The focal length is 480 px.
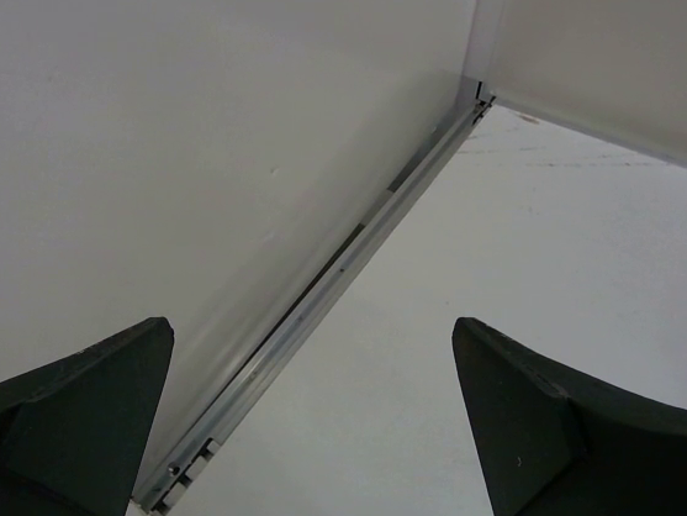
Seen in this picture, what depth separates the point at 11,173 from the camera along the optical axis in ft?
0.775

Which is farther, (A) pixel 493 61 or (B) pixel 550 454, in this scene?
(A) pixel 493 61

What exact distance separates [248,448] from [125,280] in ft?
0.678

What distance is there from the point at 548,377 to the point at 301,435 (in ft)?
1.282

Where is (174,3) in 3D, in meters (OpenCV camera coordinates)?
(-0.096, -0.145, 0.276)

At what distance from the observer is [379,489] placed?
417mm

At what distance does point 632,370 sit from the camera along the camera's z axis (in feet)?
1.552

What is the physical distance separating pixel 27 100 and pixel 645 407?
270 millimetres

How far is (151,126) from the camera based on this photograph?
0.979ft

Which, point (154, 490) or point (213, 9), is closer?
point (213, 9)

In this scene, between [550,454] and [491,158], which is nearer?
[550,454]

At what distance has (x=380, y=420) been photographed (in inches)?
17.92

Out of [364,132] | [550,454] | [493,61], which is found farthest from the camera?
[493,61]

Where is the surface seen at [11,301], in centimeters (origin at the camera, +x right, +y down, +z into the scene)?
(-18.7, 2.5, 26.6)

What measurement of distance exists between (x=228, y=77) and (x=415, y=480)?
363 mm

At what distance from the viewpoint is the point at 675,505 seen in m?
0.061

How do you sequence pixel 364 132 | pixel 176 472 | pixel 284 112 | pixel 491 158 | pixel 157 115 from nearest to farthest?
pixel 157 115 → pixel 284 112 → pixel 176 472 → pixel 364 132 → pixel 491 158

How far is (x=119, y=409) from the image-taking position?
0.105 m

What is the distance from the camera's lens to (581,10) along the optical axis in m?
0.624

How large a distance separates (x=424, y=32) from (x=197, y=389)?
48.8 cm

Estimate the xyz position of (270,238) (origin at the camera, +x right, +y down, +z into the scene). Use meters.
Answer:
(-0.074, -0.019, 0.487)

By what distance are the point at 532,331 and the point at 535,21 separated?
0.434m

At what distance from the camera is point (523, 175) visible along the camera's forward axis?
2.109ft
